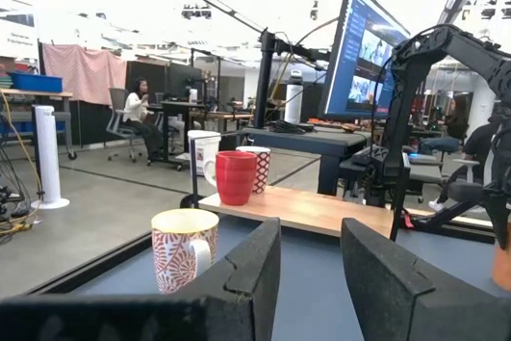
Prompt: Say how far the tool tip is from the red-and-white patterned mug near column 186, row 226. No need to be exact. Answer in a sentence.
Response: From the fingertips, the distance to the red-and-white patterned mug near column 186, row 226 comes to 31 centimetres.

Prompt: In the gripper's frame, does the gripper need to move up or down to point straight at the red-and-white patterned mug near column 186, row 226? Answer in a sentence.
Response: In the end effector's frame, the vertical direction toward the red-and-white patterned mug near column 186, row 226 is down.

